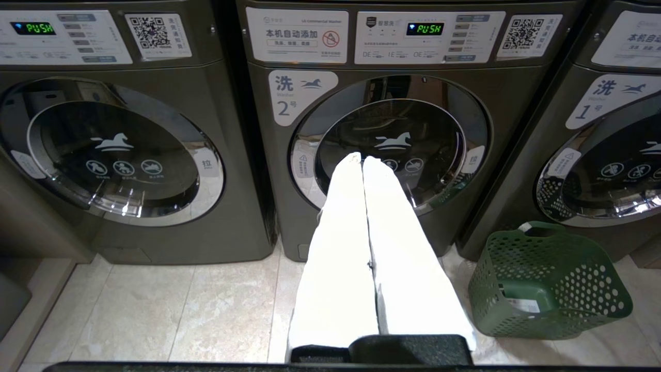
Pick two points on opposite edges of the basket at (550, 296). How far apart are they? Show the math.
True span ≈ 40.2 cm
Edge pixels: (550, 223), (550, 339)
Span in the image = 339 − 223 = 116 px
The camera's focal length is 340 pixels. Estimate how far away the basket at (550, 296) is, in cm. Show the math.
Depth = focal length × true span / span in the image = 340 × 40.2 / 116 = 117.8 cm
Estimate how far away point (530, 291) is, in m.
1.313
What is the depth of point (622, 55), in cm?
69.9
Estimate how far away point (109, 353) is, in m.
1.167
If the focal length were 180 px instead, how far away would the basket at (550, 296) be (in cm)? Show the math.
Depth = focal length × true span / span in the image = 180 × 40.2 / 116 = 62.4 cm
